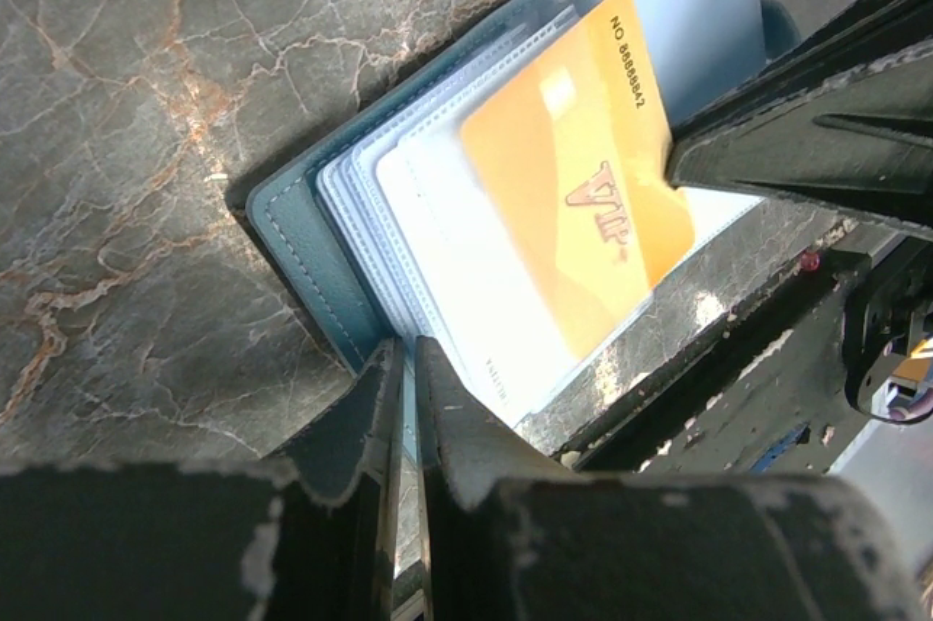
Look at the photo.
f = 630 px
The lateral correction needed for the orange VIP card is to the right.
The orange VIP card appears at a camera distance of 15.1 cm.
